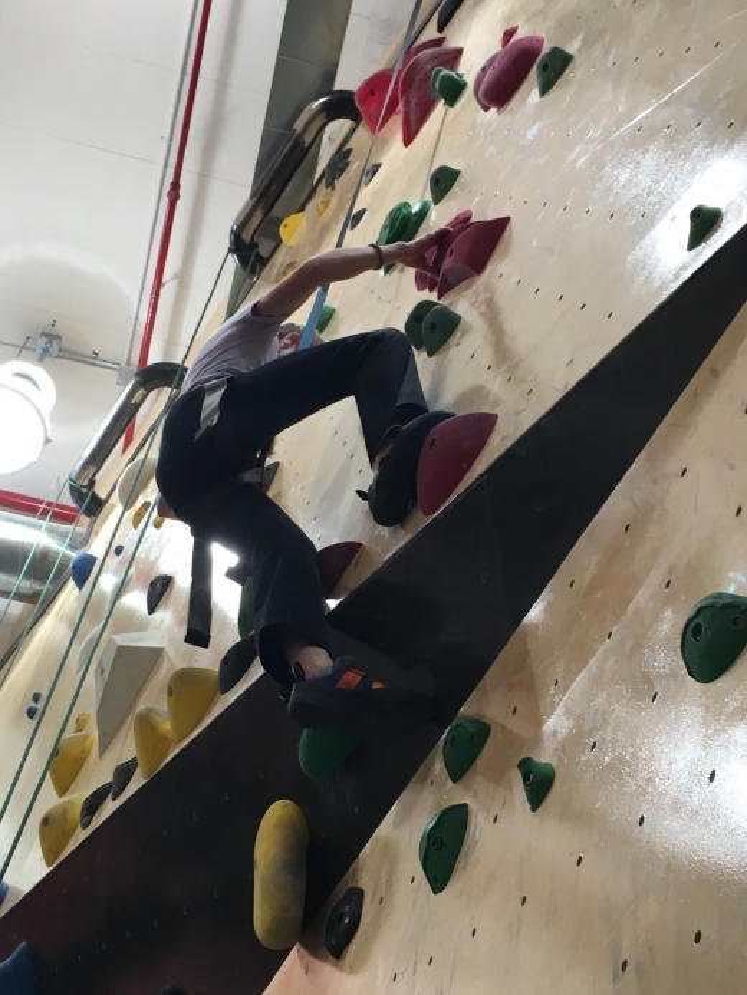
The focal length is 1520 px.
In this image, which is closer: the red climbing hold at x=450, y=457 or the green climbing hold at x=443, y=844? the green climbing hold
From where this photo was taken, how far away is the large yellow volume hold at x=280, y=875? 286.3 cm
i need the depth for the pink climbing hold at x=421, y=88 447.9 cm
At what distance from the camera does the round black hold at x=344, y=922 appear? 273.2 cm
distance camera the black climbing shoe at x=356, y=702 269.0 cm
